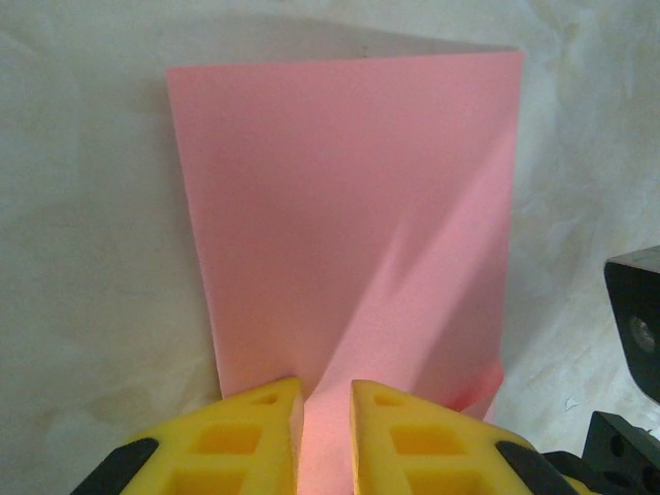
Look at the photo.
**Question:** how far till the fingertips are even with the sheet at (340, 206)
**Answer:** 1.4 centimetres.

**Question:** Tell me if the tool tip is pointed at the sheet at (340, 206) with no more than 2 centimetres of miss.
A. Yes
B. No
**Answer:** B

